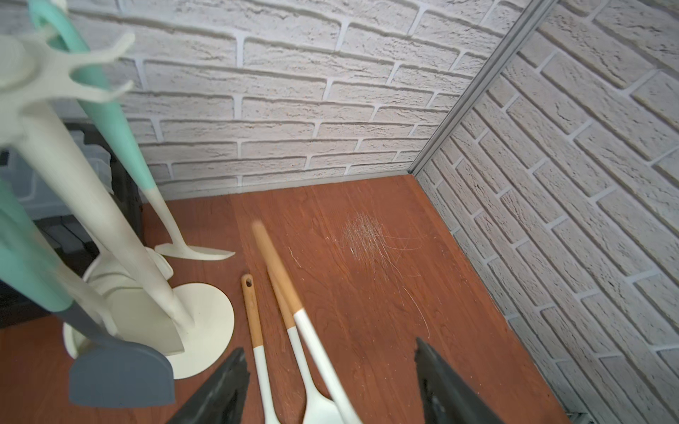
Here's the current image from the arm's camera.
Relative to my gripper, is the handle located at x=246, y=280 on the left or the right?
left
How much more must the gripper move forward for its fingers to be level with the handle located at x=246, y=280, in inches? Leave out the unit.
11.7
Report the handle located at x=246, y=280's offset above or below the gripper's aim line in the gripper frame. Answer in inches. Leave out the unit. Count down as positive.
8.6
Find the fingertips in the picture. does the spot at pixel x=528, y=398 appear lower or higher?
lower
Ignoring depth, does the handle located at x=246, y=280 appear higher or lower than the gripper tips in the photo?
higher
